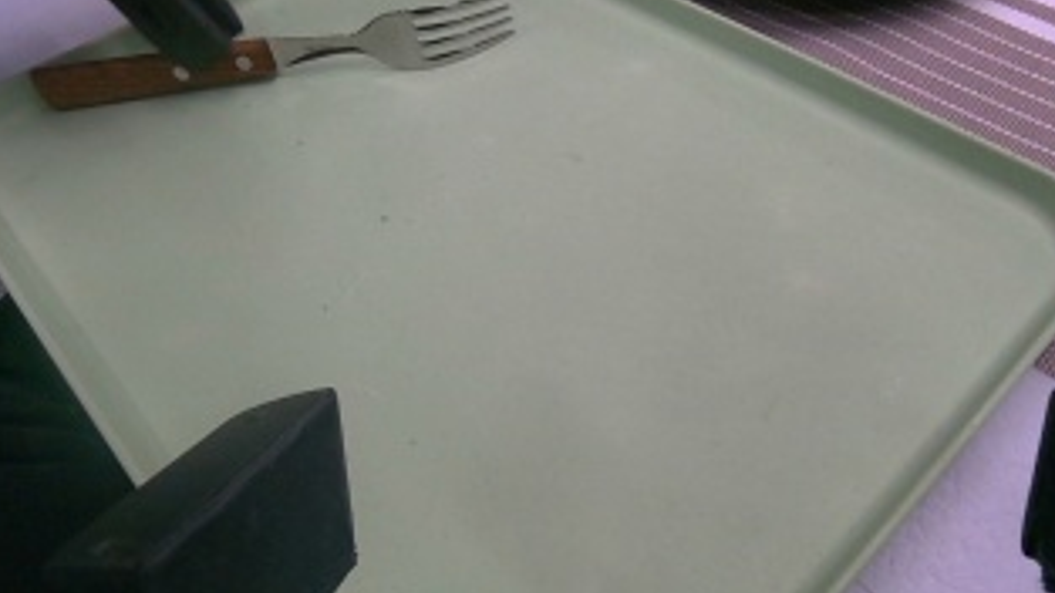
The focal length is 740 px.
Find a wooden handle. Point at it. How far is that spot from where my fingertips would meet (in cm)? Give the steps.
Where the fingertips would meet: pixel (676, 419), depth ~ 11.2 cm
Wooden handle: pixel (92, 82), depth ~ 30.7 cm
Ahead = object depth - fingertip depth = 30.7 - 11.2 = 19.5 cm
Right of the fingertips ~ -23.1 cm
Down from the fingertips ~ -13.1 cm
Distance = sqrt(ahead**2 + right**2 + down**2) = sqrt(19.5**2 + (-23.1)**2 + (-13.1)**2) = 32.9 cm
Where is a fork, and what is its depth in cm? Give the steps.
Location: (429, 35)
Edges: (45, 98), (507, 23)
Size in pixels = sqrt((507 - 45)**2 + (98 - 23)**2) = 468 px
Actual size ~ 19.8 cm
Distance = focal length * actual size / size in pixels = 740 * 19.8 / 468 = 31.3 cm
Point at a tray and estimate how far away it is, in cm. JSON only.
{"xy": [665, 288], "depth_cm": 23.7}
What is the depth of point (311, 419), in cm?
8.2
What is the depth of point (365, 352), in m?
0.23
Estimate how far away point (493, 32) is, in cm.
32.4
